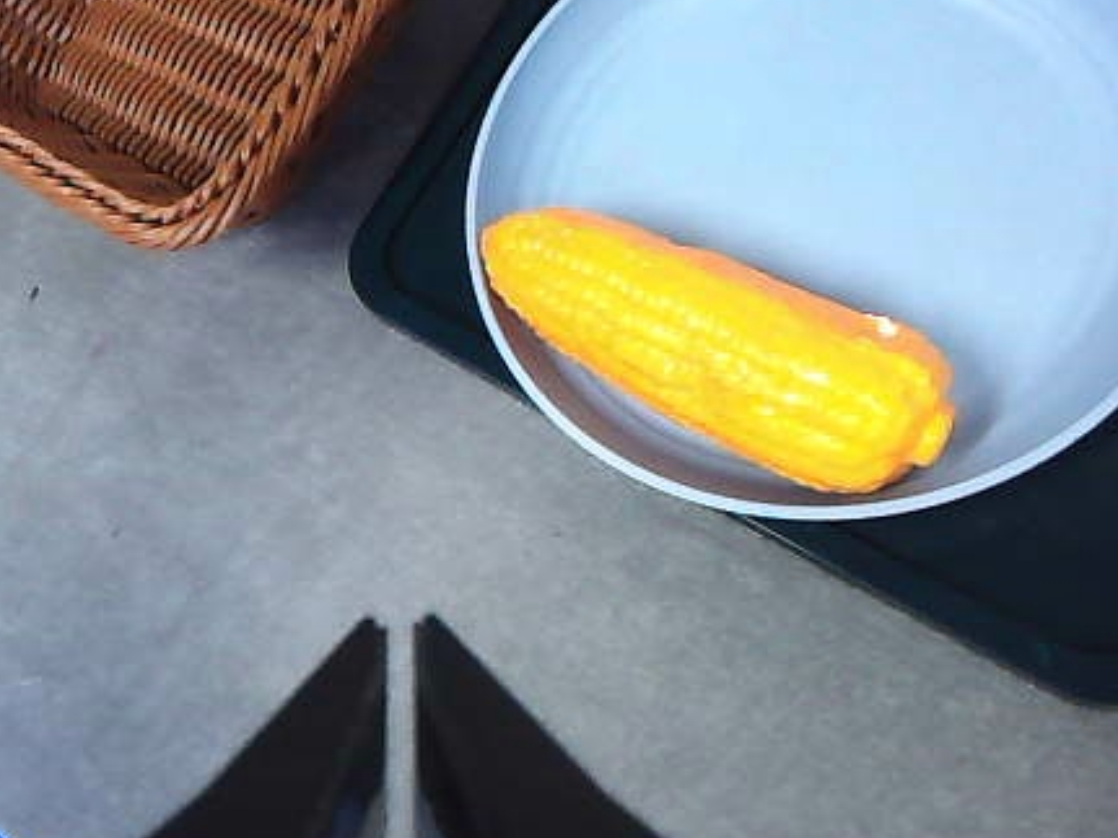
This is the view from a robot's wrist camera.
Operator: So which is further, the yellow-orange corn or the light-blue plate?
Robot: the light-blue plate
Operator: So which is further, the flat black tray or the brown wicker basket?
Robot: the brown wicker basket
